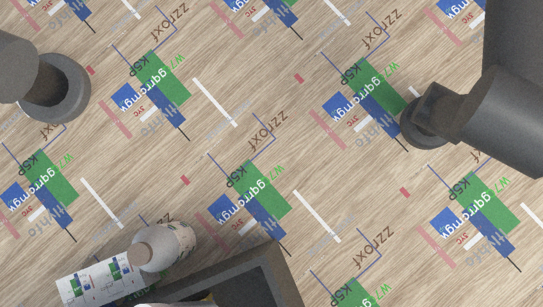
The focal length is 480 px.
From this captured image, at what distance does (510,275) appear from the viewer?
76.6cm

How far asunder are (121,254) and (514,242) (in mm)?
620

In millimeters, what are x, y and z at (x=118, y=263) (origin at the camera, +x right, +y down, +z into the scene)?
(-235, 168, 737)

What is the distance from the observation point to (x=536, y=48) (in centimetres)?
38.6

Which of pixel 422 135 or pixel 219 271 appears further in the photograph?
pixel 422 135

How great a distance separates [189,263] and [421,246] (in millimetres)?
383

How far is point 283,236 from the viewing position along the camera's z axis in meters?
0.796

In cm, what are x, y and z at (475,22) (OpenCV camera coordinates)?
(34.1, -21.9, 80.4)

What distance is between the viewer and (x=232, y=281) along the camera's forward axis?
2.601 feet

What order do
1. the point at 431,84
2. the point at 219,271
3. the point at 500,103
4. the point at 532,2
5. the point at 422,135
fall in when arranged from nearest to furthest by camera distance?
the point at 500,103
the point at 532,2
the point at 219,271
the point at 431,84
the point at 422,135

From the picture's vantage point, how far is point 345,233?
31.08 inches

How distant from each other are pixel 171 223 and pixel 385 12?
0.497m

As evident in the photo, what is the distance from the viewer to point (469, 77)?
79.7 centimetres

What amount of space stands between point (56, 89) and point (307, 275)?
506 mm

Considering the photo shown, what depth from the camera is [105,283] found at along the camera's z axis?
28.97 inches

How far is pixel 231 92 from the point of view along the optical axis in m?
0.823

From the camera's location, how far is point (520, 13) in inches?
15.81

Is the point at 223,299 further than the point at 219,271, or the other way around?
the point at 223,299

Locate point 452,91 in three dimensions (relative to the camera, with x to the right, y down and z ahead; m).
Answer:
(0.253, -0.086, 0.673)

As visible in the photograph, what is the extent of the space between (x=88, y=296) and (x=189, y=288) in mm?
245

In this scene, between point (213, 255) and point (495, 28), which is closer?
point (495, 28)

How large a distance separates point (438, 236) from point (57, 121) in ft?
2.161

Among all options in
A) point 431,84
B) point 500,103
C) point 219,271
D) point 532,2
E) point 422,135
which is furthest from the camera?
point 422,135
